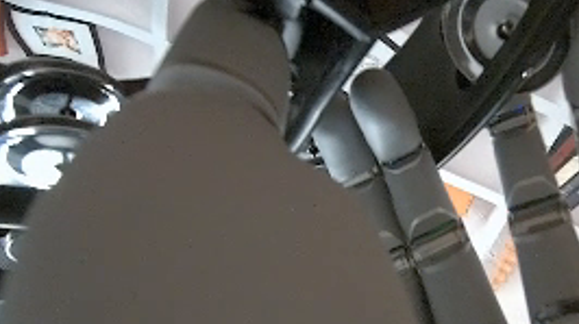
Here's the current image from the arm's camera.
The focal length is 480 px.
distance camera to point column 499, row 244 - 66 centimeters
distance camera to point column 497, row 262 - 68 centimeters
distance camera to point column 551, row 157 - 57 centimeters
distance camera to point column 151, row 20 - 68 centimeters
point column 551, row 157 to point column 499, row 244 dist - 15 centimeters
